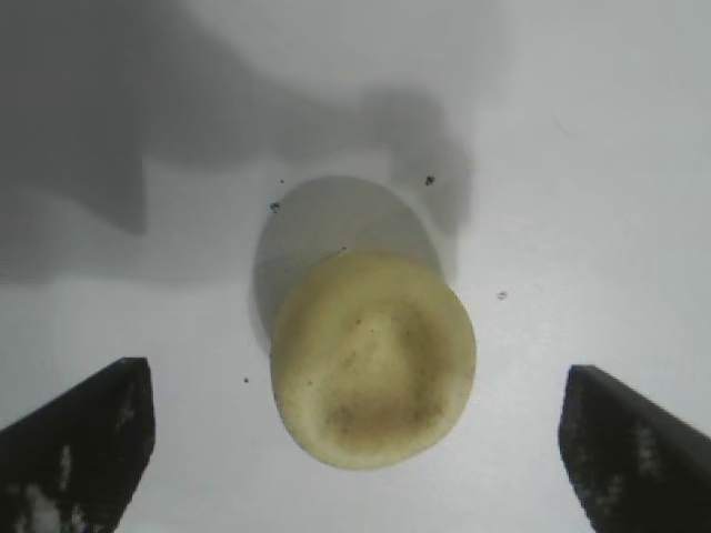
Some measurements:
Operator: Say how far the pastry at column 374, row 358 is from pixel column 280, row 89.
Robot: My estimate is 0.080 metres.
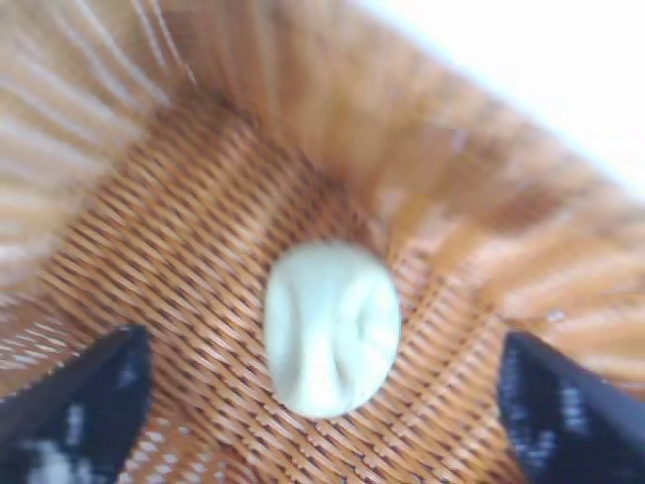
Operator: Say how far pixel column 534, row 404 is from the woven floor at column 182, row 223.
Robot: My estimate is 0.177 metres.
